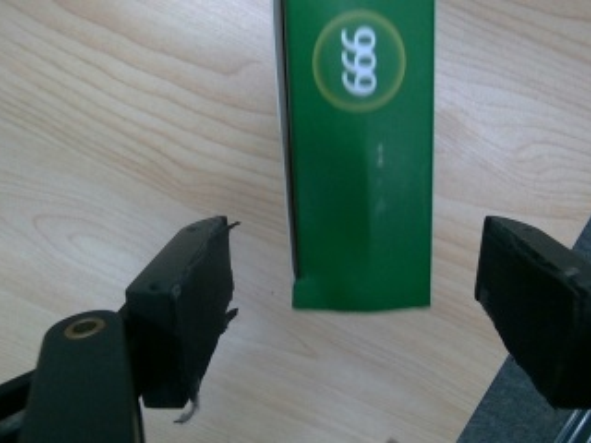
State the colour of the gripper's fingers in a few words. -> Black or very dark
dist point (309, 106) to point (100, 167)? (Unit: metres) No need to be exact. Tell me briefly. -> Close to 0.19 m.
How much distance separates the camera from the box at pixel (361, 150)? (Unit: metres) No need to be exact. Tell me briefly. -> Close to 0.07 m.
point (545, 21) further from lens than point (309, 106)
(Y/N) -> Y
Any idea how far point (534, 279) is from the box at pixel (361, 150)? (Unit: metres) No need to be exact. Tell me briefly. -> Roughly 0.04 m in a straight line.
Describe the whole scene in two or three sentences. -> A green box with white markings inside a yellowish ring lies on a light wood-grain surface. Two dark gripper fingers are spread open on either side of it, and a dark grey area shows at the lower right.
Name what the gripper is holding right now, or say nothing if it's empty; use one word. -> Nothing
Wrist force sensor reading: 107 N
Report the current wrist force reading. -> 107 N
